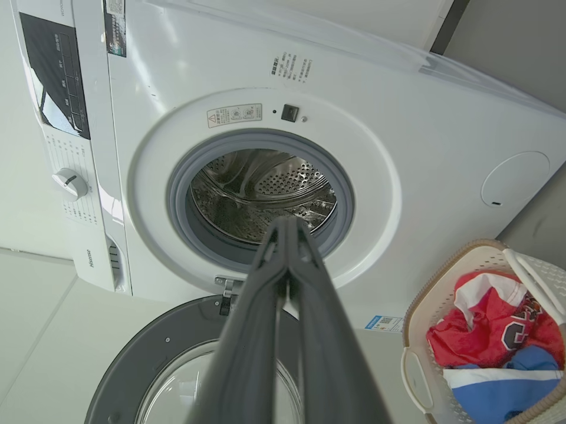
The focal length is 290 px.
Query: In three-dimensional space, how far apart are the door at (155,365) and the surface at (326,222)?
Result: 0.432 m
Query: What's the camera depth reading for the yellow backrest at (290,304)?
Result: not in the image
